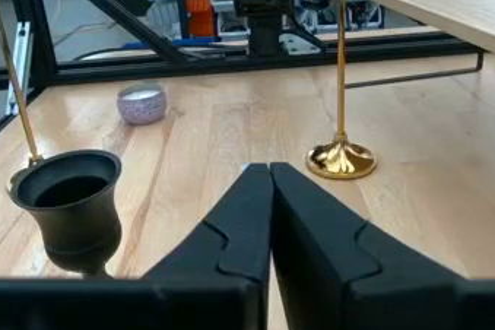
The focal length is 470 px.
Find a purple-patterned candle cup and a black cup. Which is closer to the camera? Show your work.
Purple-patterned candle cup: at (142, 98), depth ≈ 58.2 cm
Black cup: at (64, 187), depth ≈ 14.6 cm
Comparison: 14.6 < 58.2
Closer to the camera: black cup
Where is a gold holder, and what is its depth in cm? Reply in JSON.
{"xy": [340, 161], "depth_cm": 44.5}
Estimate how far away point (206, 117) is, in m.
0.593
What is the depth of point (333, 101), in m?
0.604
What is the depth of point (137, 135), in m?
0.566
